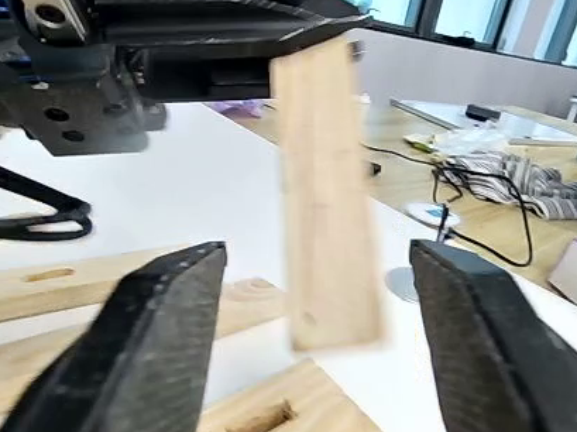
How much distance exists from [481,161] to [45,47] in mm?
791

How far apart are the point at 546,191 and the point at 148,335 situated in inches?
31.32

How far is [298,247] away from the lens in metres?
0.13

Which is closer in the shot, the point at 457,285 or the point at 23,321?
the point at 457,285

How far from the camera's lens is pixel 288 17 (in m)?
0.13

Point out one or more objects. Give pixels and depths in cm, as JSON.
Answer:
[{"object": "bar", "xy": [323, 211], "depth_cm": 12.8}]

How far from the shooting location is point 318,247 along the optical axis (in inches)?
4.94

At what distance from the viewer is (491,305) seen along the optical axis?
65 mm

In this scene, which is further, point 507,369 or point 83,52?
point 83,52

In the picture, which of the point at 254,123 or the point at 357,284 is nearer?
the point at 357,284

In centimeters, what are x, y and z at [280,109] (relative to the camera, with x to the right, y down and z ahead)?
(-0.2, -3.3, 13.5)

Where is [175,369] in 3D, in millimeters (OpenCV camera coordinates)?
(-19, 26, 72)

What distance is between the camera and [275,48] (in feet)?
0.44

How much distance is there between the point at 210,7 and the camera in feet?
0.43

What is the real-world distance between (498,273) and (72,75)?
0.13m

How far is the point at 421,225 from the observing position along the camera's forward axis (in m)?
0.56

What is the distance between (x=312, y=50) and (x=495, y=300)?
0.10m

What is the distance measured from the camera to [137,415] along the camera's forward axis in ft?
0.20
